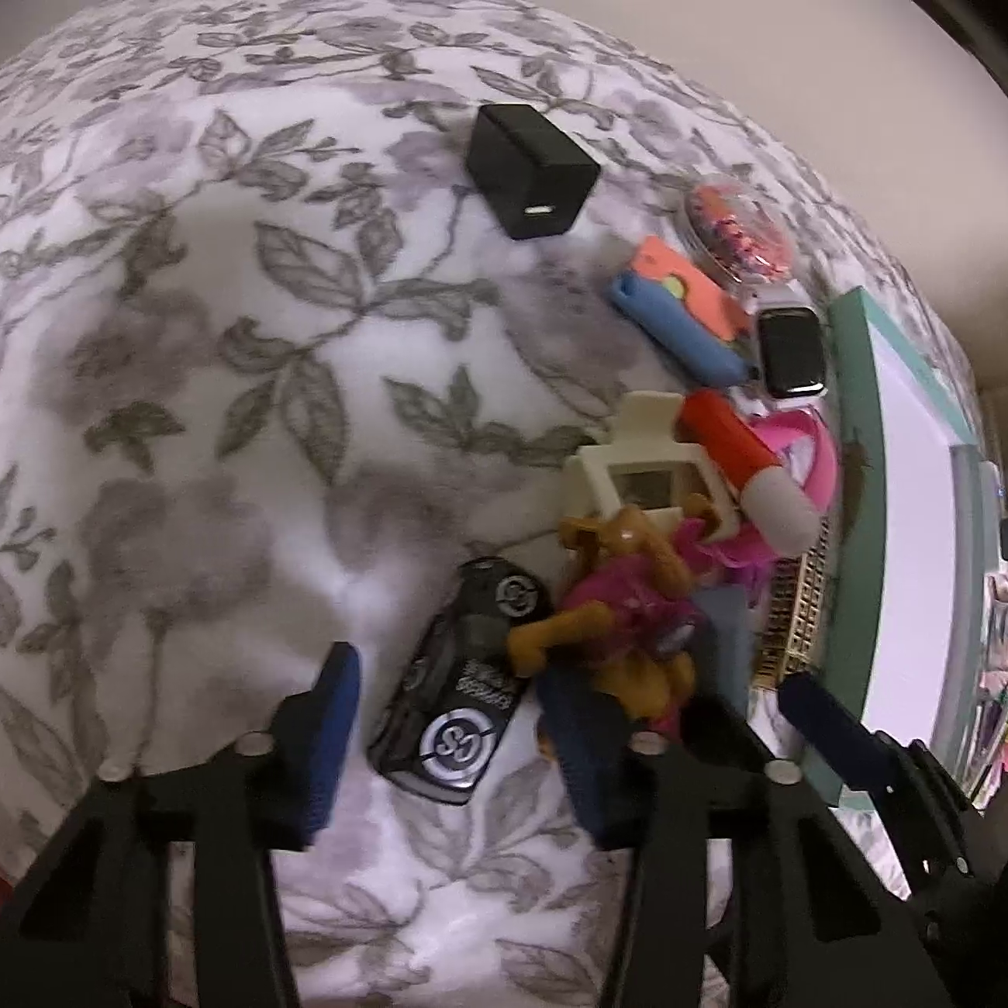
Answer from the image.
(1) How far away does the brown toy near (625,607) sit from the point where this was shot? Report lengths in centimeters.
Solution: 10.9 centimeters
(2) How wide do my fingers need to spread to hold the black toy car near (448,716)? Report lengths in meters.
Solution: 0.031 meters
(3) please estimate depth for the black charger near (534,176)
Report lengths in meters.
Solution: 0.130 meters
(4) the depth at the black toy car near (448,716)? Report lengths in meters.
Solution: 0.112 meters
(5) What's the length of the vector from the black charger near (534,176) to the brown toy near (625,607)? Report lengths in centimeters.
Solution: 14.4 centimeters
